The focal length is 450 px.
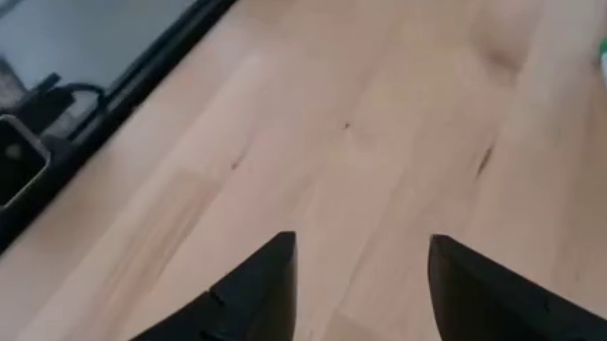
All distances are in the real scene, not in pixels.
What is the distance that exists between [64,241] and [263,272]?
0.222m

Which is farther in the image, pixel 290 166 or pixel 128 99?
pixel 128 99

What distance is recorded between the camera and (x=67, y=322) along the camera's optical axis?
233 millimetres

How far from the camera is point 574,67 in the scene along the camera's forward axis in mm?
303

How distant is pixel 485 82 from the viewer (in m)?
0.303

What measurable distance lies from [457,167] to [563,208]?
0.201 feet

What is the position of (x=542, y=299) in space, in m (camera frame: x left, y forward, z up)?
(-0.039, 0.071, -0.021)

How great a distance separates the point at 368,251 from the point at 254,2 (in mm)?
242

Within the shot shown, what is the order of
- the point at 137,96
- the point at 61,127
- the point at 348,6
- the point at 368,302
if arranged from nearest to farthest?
the point at 368,302 → the point at 61,127 → the point at 137,96 → the point at 348,6

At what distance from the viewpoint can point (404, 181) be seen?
263 millimetres

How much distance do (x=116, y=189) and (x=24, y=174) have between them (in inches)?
1.95

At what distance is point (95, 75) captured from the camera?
365 mm

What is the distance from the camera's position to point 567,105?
0.284 meters

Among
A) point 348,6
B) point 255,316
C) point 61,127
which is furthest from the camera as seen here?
point 348,6

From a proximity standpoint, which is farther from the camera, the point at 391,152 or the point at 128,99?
the point at 128,99

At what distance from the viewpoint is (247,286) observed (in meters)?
0.077

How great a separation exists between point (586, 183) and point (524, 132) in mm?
47

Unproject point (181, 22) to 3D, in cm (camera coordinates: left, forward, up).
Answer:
(9.7, 36.7, 11.8)

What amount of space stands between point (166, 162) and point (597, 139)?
26.7 cm

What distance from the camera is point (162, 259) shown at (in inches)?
9.81

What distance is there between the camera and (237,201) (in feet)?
0.873

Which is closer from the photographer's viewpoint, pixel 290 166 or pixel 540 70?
pixel 290 166

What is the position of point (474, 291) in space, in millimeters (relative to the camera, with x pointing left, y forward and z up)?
(-31, 79, -22)
